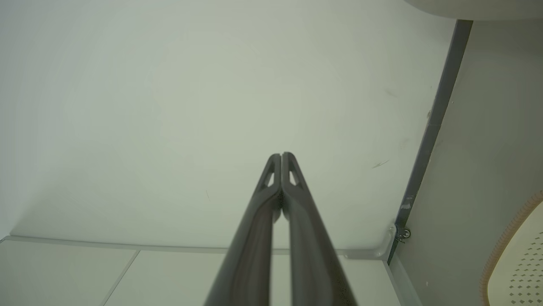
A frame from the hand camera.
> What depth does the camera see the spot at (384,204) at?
Somewhere near 91.5 cm.
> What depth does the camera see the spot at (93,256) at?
Somewhere near 98.5 cm.
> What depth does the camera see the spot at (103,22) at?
Somewhere near 57.5 cm.
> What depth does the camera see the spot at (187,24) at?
Somewhere near 57.8 cm.
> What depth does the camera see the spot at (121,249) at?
Somewhere near 102.8 cm.
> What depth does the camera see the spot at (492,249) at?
Somewhere near 53.1 cm.
